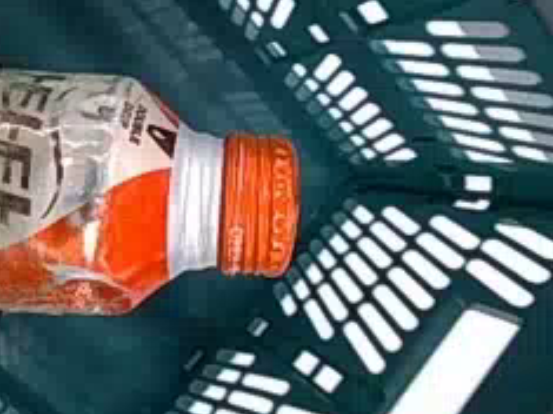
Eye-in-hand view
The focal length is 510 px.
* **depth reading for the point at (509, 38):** 21.7 cm
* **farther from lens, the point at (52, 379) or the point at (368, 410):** the point at (52, 379)
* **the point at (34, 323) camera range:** 32.0 cm
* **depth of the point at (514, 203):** 29.4 cm
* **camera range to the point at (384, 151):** 35.3 cm
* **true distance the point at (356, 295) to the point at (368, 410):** 7.8 cm
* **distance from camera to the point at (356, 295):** 32.3 cm
